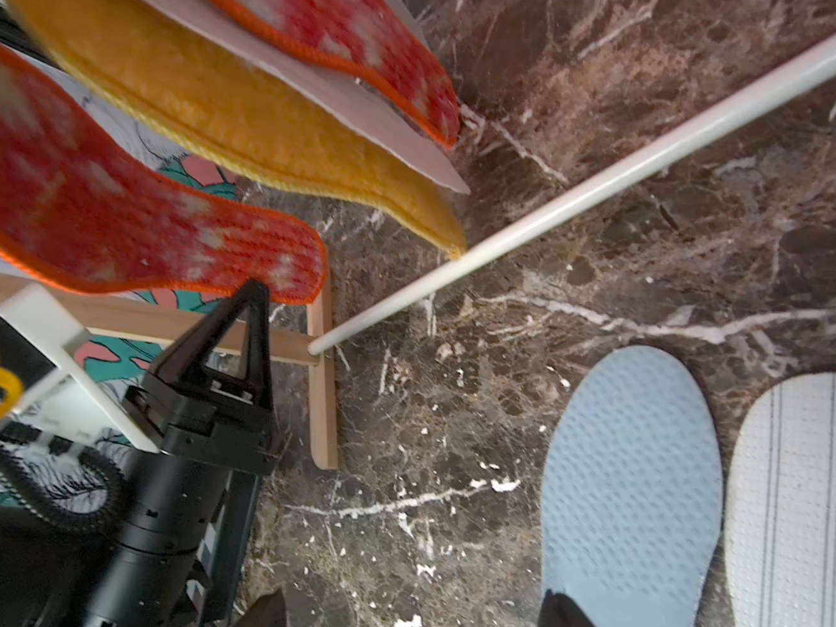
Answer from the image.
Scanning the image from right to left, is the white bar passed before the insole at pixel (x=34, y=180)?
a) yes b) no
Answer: a
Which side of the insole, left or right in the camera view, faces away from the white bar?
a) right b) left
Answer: b
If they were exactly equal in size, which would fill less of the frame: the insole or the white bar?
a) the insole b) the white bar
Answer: b
